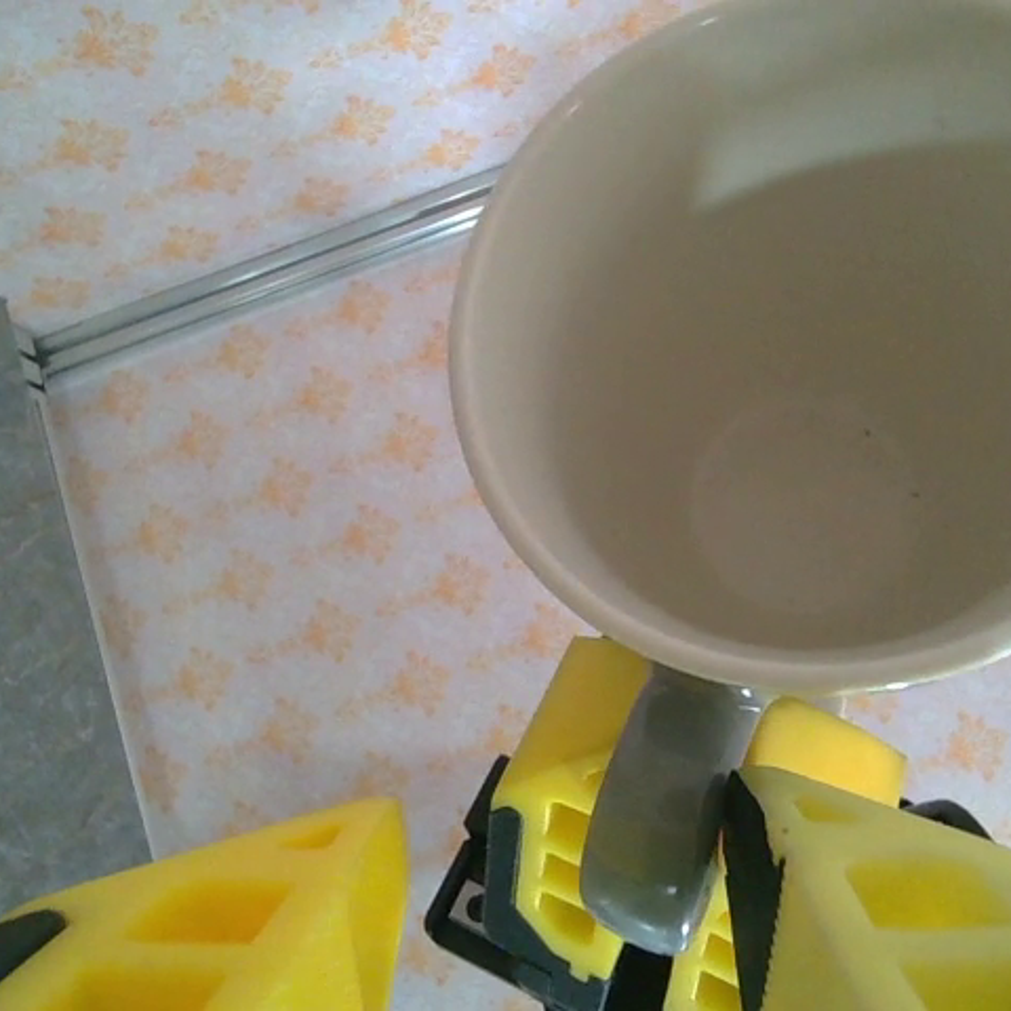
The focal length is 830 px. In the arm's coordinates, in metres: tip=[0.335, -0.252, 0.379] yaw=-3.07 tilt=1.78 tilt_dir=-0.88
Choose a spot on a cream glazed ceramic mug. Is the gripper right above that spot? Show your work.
Cream glazed ceramic mug: at (845, 325)
Going straight down, the gripper lands at: (562, 814)
Error right in the picture ~ -0.049 m (measured parallel to the ground, though from here the point appears right of the landing spot)
Error up in the picture ~ 0.025 m
Picture right, in the arm's axes = (cos(yaw), sin(yaw)) = (cos(-3.07), sin(-3.07)) = (-0.997, -0.072)
Picture up, in the arm's axes = (-sin(yaw), cos(yaw)) = (0.072, -0.997)
Move = error right * picture right + error up * picture up = -0.049 * (-0.997, -0.072) + 0.025 * (0.072, -0.997) = (0.051, -0.021) m
New position = tip + move = (0.335, -0.252) + (0.051, -0.021) = (0.386, -0.273) m
Distance to move = sqrt(0.051**2 + (-0.021)**2) = 0.055 m
Lined up (within 0.02 m)? 0.055 >= 0.02, so no
